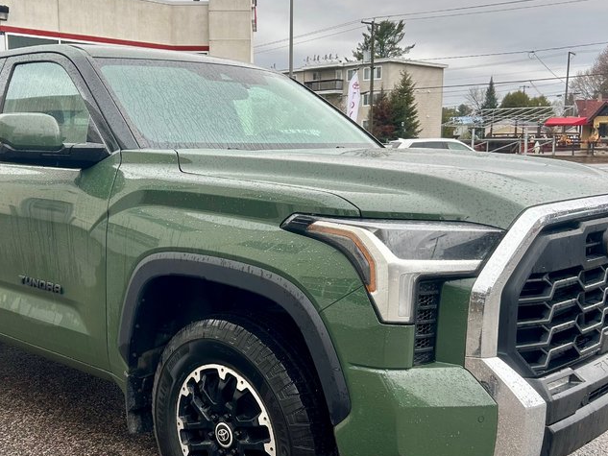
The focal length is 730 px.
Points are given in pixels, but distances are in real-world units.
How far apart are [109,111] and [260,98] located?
0.96m

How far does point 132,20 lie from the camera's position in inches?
878

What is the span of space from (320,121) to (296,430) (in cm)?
208

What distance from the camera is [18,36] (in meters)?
20.1

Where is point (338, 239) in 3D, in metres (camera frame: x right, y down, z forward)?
(0.10, 0.04, 2.23)

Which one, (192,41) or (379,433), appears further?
(192,41)

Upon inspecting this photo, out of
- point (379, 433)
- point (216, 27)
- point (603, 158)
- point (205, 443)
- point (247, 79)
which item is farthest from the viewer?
point (603, 158)

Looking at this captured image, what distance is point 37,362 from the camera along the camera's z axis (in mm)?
4820

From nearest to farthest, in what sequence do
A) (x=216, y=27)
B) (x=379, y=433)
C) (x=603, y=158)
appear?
(x=379, y=433), (x=216, y=27), (x=603, y=158)

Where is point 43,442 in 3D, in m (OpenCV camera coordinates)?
(-1.29, 1.06, 3.51)

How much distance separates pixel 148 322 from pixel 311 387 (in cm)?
81

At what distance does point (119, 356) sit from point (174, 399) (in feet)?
1.12

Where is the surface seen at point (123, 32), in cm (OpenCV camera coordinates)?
(-551, -597, 2215)

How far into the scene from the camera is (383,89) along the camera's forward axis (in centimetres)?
6497

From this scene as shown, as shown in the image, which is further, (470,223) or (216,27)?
(216,27)

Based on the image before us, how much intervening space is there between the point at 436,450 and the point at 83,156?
1797 millimetres

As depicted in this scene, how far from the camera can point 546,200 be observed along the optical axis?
93.8 inches

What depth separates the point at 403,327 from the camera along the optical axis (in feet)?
7.02

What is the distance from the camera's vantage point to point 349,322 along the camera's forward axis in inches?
86.5

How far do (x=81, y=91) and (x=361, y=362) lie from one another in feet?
6.13

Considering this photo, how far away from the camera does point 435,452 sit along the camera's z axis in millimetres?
2166

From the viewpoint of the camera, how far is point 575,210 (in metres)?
2.42

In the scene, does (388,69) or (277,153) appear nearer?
(277,153)
